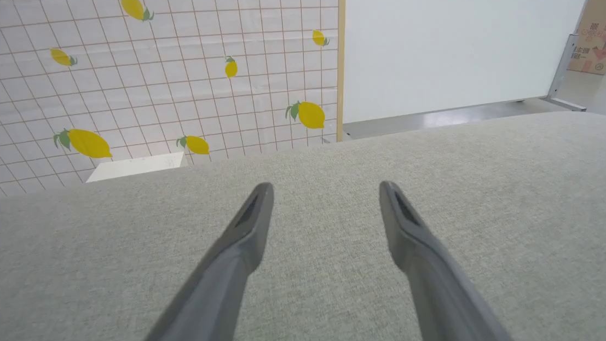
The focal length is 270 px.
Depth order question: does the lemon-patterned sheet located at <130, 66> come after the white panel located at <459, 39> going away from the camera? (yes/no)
No.
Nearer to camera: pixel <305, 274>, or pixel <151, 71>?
Pixel <305, 274>.
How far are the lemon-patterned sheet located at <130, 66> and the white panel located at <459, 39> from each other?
~43.6 inches.
